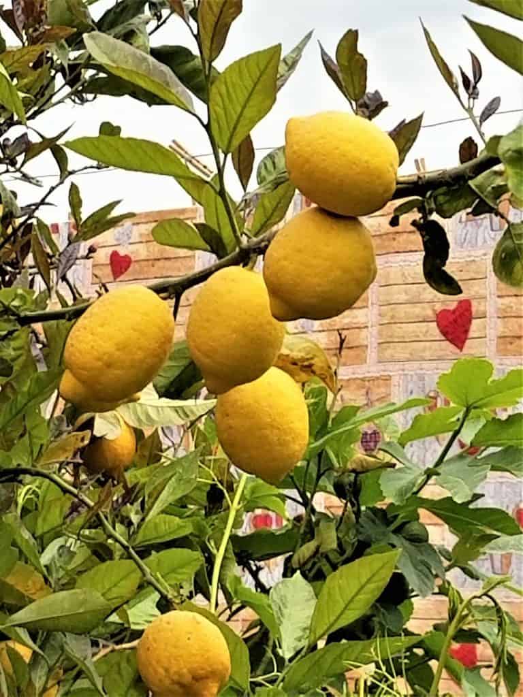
**Question:** Okay, and how long is the green leaf at pixel <139, 158> (m)?
**Answer:** Around 0.10 metres

**Question:** Please report the distance between the lens and the green leaf at pixel <139, 158>. Use m.
**Answer:** Around 1.21 metres

**Question:** Estimate the yellowing leaf at pixel <306, 361>'s real width, not how big it looks in the image. Use m.
**Answer:** Around 0.04 metres

**Question:** How wide do my fingers need to spread to hold the ripe lemon at pixel <233, 329> (m)?
**Answer:** Around 0.07 metres

**Question:** How far is the ripe lemon at pixel <233, 329> away from the tree branch at pixel <265, 240> (m)?
**Answer:** Around 0.07 metres

